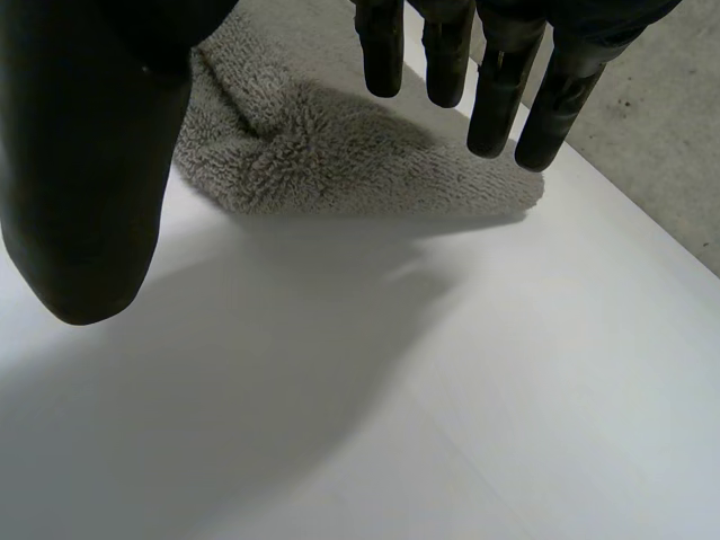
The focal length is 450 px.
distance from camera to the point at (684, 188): 21.0in
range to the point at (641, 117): 21.2in
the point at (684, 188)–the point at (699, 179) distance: 0.7in
